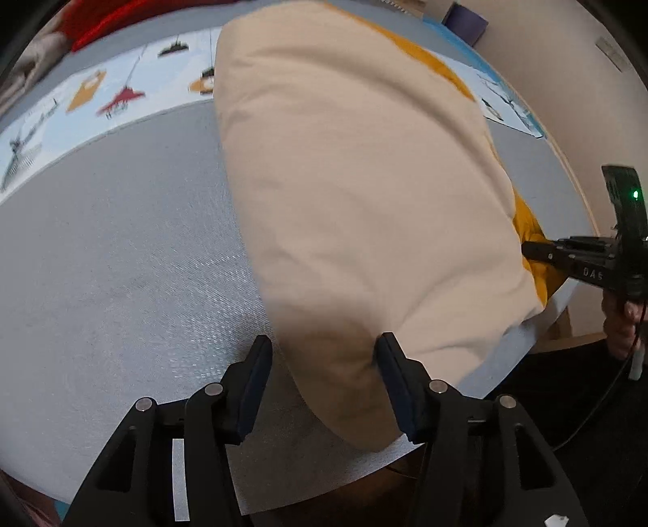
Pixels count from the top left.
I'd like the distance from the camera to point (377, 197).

About 12.8 centimetres.

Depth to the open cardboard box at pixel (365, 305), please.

Not in view.

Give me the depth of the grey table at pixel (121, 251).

About 13.6 centimetres.

